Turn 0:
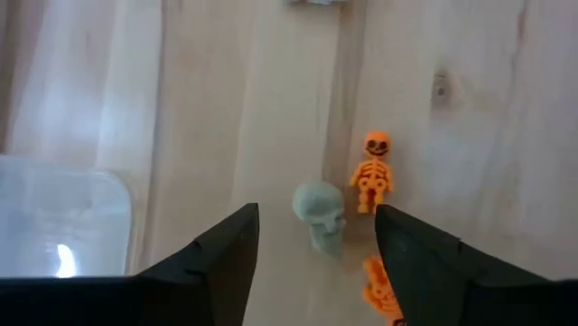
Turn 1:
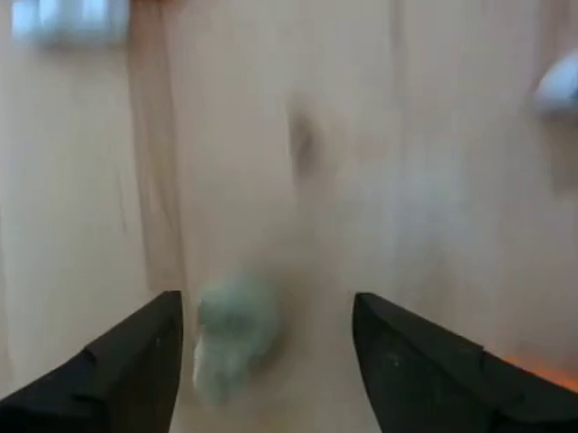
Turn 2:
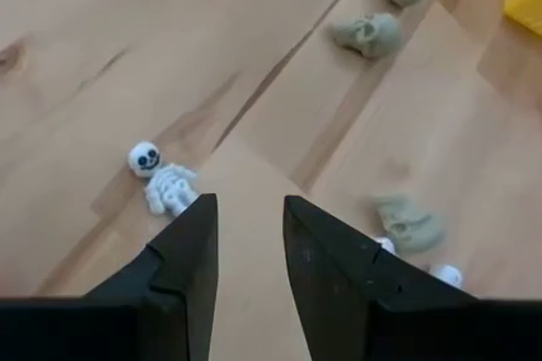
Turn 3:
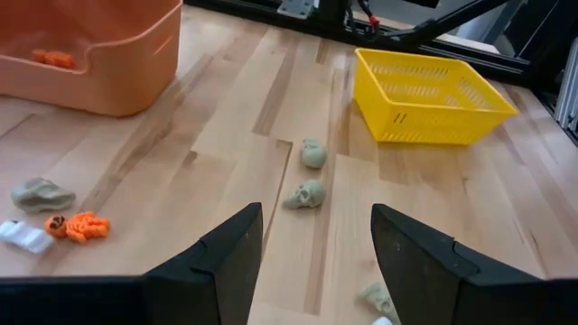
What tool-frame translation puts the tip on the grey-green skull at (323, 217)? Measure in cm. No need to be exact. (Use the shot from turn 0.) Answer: 0 centimetres right, 1 centimetre down and 1 centimetre forward.
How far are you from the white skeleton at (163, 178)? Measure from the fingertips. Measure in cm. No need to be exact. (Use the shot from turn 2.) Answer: Around 5 centimetres.
